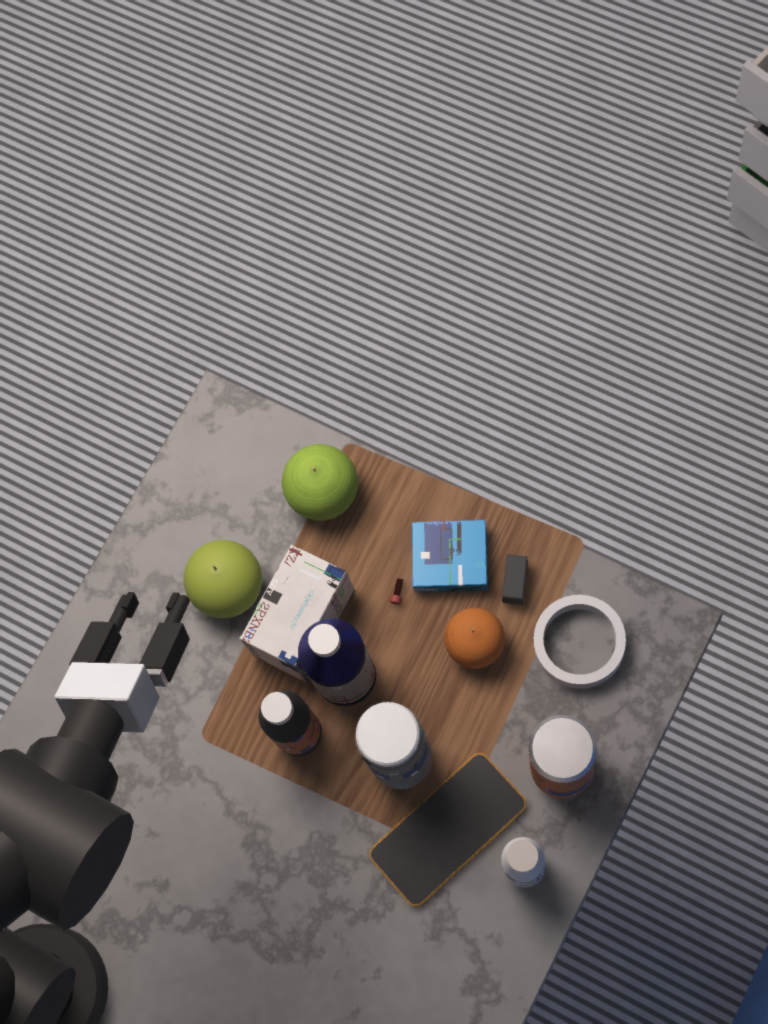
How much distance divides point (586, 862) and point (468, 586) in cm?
31.1

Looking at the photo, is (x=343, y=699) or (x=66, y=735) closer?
(x=66, y=735)

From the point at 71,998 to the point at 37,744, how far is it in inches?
18.14

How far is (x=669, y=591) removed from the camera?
1727 mm

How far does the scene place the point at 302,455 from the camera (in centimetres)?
174.0

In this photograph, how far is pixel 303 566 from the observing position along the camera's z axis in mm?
1692

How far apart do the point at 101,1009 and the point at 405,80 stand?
6.122ft

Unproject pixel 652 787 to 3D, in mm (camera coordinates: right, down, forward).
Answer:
(418, 429, 2523)

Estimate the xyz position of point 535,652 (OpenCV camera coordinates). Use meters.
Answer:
(0.159, 0.148, 1.707)

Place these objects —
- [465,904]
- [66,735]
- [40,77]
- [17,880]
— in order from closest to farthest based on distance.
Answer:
[17,880] < [66,735] < [465,904] < [40,77]

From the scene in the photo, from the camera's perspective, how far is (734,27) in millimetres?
2914

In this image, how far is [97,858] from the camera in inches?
48.29

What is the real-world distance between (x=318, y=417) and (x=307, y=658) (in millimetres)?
1203

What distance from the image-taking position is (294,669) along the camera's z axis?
1683mm

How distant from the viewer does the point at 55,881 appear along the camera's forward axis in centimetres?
119.6

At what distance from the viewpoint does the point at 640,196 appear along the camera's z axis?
283.2 cm

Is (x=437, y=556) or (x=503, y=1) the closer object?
(x=437, y=556)

